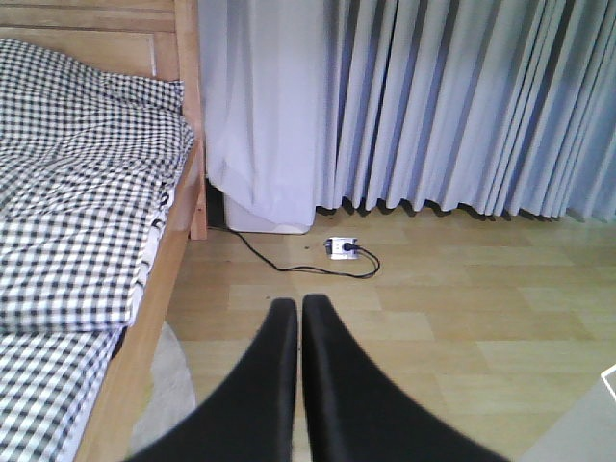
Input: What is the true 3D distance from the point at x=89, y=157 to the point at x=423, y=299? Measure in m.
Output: 1.093
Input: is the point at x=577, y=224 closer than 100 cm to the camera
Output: No.
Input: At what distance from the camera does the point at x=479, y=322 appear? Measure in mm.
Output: 1496
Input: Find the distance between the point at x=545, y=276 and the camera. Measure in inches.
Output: 68.1
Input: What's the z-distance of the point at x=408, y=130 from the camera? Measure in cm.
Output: 185.2
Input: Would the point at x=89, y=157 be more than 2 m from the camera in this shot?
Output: No.
